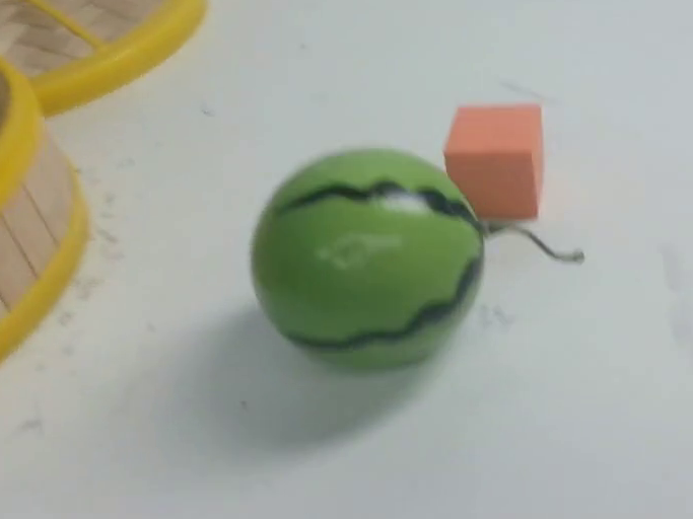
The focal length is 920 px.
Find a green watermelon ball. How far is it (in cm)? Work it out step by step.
Position in the image: (368, 236)
Opposite edges: (266, 206), (469, 307)
Apparent span = √((469 − 266)² + (307 − 206)²) = 227 px
Actual span ≈ 7.1 cm
Distance from the camera = focal length × actual span ÷ apparent span = 920 × 7.1 ÷ 227 = 28.8 cm
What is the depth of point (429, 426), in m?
0.292
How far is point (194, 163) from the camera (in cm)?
43.0
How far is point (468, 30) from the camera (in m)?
0.498
